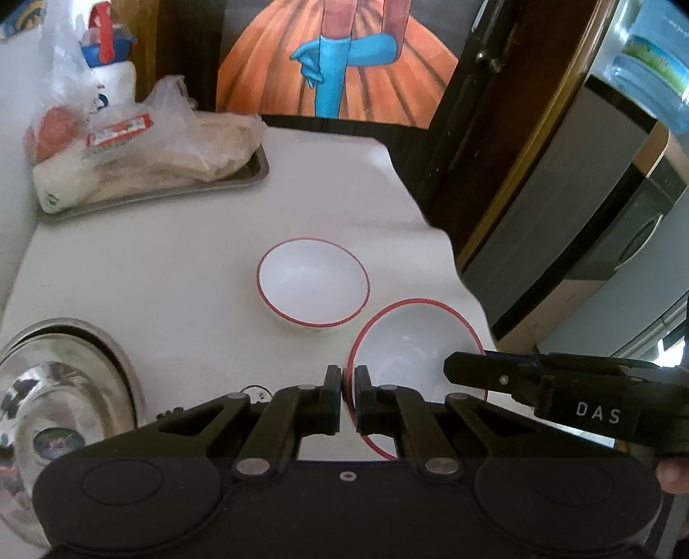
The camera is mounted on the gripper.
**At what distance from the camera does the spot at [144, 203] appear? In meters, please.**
Roughly 0.296 m

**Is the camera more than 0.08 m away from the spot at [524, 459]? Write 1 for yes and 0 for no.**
0

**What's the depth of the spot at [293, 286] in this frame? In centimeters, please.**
Roughly 26.5 cm

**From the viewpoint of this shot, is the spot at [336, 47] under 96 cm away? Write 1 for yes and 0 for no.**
1

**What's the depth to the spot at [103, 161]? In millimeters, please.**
Roughly 245 mm

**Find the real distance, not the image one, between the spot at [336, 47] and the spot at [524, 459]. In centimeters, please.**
Roughly 79.3 cm

